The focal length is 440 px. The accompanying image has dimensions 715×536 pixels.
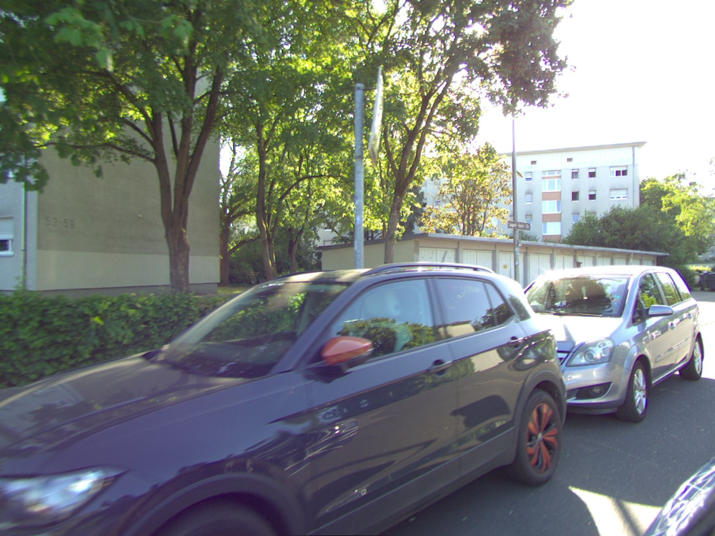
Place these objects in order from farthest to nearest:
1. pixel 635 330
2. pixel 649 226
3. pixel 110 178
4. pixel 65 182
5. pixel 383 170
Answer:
pixel 649 226, pixel 110 178, pixel 65 182, pixel 383 170, pixel 635 330

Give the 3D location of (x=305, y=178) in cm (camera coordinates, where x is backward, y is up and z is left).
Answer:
(-1751, 343, 208)

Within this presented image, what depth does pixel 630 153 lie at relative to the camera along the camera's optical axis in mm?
54006

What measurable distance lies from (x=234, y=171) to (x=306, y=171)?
47.0 ft

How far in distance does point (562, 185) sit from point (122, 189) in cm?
5242

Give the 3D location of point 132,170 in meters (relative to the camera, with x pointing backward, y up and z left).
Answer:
(-18.75, 4.06, 9.74)

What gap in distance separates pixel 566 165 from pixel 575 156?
156 cm

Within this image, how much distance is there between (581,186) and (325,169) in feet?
163

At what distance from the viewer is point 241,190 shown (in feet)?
75.7

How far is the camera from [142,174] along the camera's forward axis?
19261 mm

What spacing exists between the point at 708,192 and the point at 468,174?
59.8m

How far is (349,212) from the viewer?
24.5 meters

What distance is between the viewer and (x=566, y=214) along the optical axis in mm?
55974

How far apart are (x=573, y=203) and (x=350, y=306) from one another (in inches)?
2333

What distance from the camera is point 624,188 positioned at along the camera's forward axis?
54.3 m

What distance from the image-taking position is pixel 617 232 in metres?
38.7

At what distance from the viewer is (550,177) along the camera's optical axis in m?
58.0

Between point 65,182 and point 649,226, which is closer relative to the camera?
point 65,182

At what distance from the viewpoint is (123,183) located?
18.3 metres

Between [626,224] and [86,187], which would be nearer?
[86,187]

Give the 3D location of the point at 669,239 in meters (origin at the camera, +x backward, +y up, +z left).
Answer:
(-35.55, 2.14, -24.29)

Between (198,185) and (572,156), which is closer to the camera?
(198,185)

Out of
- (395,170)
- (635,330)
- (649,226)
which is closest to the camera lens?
(635,330)
